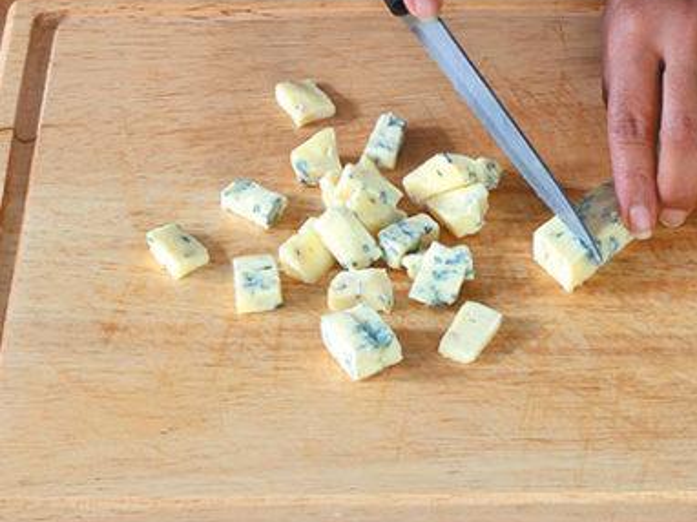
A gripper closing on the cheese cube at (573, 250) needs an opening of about three centimetres.
